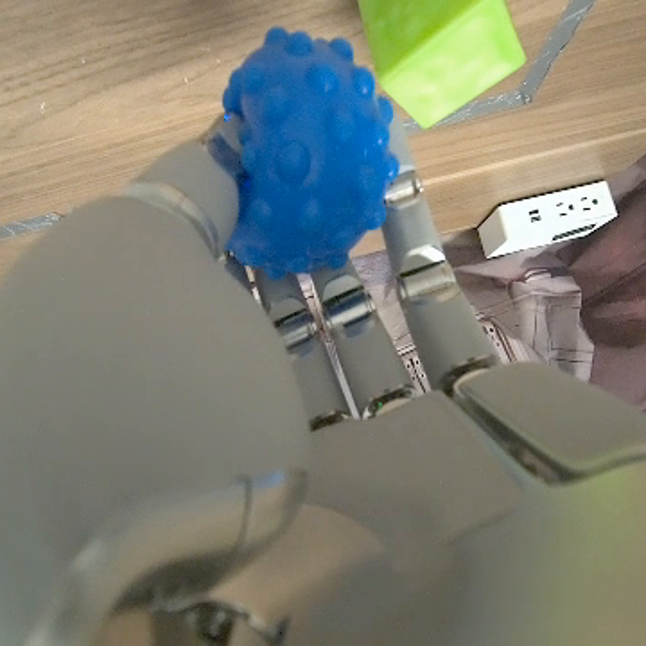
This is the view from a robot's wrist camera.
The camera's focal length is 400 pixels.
1. Making a collage where they overlap and the real depth order is kept, which of the white power strip or the lime-green cube located at (444, 42) goes behind?
The white power strip
2. For a grab at the centre of this view, which way would the grab be too far relative to the white power strip, left or right?
Left
3. For the white power strip and the lime-green cube located at (444, 42) to be equally far from the camera by moving only the lime-green cube located at (444, 42), should the lime-green cube located at (444, 42) go toward the camera or away from the camera?
Away from the camera
4. If an object sitting exactly at the photo's centre swapped places with the white power strip, which way would the white power strip move, left or right?
Left
